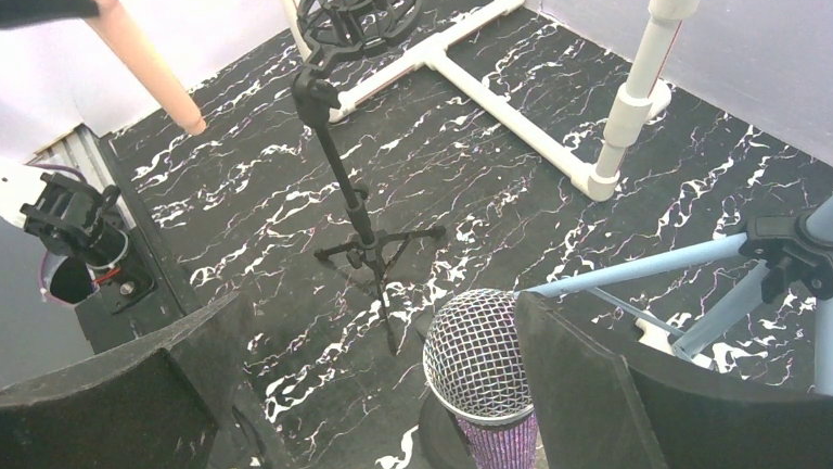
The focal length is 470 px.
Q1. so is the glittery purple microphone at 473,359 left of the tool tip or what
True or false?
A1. False.

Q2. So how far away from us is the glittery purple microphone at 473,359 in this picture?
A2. 17.0 centimetres.

